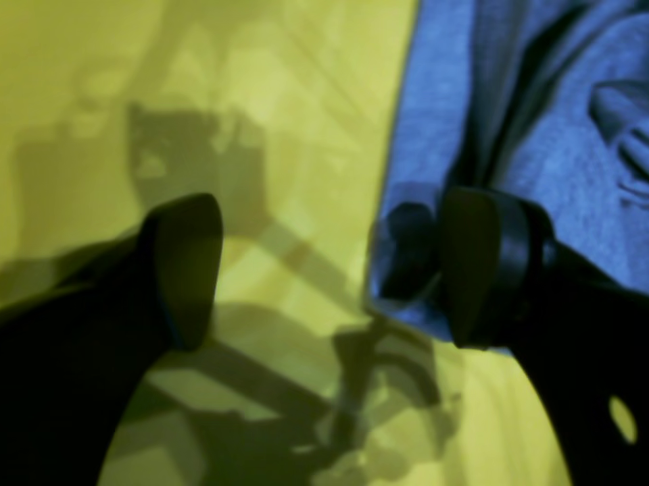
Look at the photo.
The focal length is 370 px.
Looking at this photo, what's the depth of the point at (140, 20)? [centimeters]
11.8 cm or so.

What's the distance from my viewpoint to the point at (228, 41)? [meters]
Roughly 0.120 m from the viewpoint.

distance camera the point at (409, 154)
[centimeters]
Estimated at 12.6 cm.

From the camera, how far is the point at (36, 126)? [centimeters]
Depth: 11.3 cm.

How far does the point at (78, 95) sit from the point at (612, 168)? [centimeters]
About 18.0 cm, straight-line.

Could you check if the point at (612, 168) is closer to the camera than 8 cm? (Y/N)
N.

